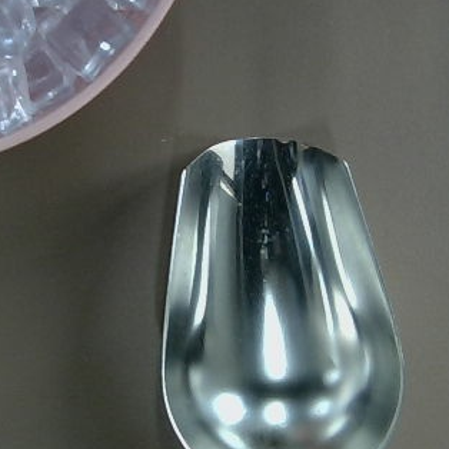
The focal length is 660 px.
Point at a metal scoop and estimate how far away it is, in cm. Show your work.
Pixel: (282, 352)
Edges: (163, 353), (399, 353)
Size in pixels = 399 - 163 = 236 px
Physical size: about 9.7 cm
Distance from the camera = focal length * physical size / size in pixels = 660 * 9.7 / 236 = 27.1 cm
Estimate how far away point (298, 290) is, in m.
0.283
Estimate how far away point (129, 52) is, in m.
0.198
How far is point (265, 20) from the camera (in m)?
0.292
